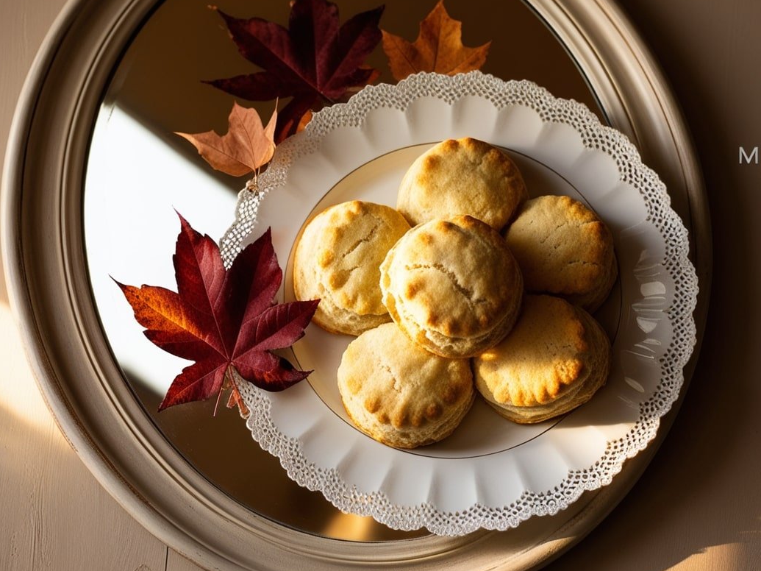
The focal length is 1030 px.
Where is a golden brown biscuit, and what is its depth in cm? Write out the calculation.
Position in the image: (452, 286)
Endpoints: (404, 235), (501, 338)
Apparent size = sqrt((501 - 404)^2 + (338 - 235)^2) = 141 px
Real size ≈ 7.5 cm
Distance from the camera = focal length * real size / apparent size = 1030 * 7.5 / 141 = 54.8 cm
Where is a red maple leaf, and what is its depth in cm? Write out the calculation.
Position in the image: (220, 317)
Endpoints: (117, 282), (303, 378)
Apparent size = sqrt((303 - 117)^2 + (378 - 282)^2) = 209 px
Real size ≈ 12.0 cm
Distance from the camera = focal length * real size / apparent size = 1030 * 12.0 / 209 = 59.1 cm
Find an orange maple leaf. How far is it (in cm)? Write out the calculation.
Position in the image: (433, 48)
Endpoints: (385, 51), (489, 44)
Apparent size = sqrt((489 - 385)^2 + (51 - 44)^2) = 104 px
Real size ≈ 6.6 cm
Distance from the camera = focal length * real size / apparent size = 1030 * 6.6 / 104 = 65.4 cm
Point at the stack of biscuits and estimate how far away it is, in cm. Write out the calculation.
Position in the image: (460, 296)
Endpoints: (298, 296), (609, 291)
Apparent size = sqrt((609 - 298)^2 + (296 - 291)^2) = 311 px
Real size ≈ 17.4 cm
Distance from the camera = focal length * real size / apparent size = 1030 * 17.4 / 311 = 57.6 cm
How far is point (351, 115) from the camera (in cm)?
60.7
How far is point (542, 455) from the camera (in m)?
0.58
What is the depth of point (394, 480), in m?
0.58
